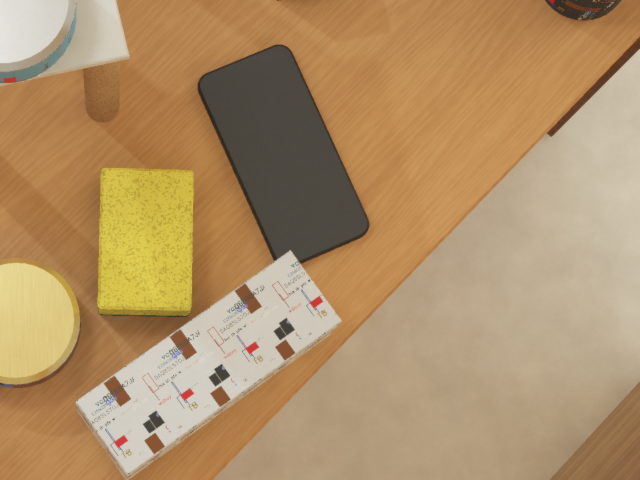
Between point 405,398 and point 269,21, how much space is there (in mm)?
897

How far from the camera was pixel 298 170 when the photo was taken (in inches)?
53.78

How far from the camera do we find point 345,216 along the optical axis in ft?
4.475

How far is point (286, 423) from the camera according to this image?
2.193 meters

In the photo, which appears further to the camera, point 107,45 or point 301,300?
point 301,300

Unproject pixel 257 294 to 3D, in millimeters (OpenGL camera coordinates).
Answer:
(-41, -35, -1271)

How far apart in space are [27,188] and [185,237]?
120 mm

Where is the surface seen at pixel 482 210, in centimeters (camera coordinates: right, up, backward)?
(18.8, 3.4, -225.8)

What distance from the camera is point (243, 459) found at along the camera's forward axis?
2.182 m

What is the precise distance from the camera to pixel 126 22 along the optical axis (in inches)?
54.31

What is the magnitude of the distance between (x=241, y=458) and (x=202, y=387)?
936 mm

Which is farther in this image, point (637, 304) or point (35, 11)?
point (637, 304)

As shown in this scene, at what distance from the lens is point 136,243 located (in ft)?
4.322

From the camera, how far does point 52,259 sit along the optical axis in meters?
1.346

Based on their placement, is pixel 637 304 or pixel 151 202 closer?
pixel 151 202

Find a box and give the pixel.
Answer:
[207,365]

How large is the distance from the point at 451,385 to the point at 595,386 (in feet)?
0.547

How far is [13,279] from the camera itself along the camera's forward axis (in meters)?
1.306
